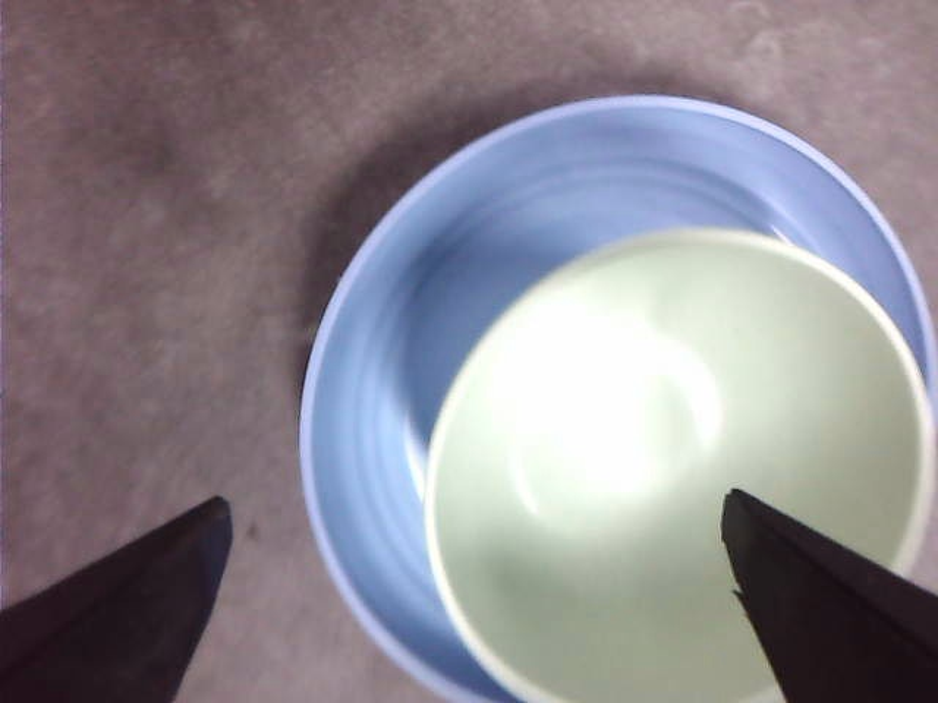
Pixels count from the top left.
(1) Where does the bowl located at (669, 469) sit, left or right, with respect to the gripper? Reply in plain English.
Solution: To line up with the bowl located at (669, 469), the gripper must shift right.
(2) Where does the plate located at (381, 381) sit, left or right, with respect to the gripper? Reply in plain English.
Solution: To line up with the plate located at (381, 381), the gripper must shift left.
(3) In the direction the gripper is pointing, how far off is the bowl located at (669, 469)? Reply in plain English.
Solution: The remaining forward travel before the fingers are even with the bowl located at (669, 469) is 9.0 cm.
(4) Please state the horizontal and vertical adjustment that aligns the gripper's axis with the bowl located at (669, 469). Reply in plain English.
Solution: To line the gripper up with the bowl located at (669, 469) in its own frame, it should move 6.2 cm right and 4.4 cm down.
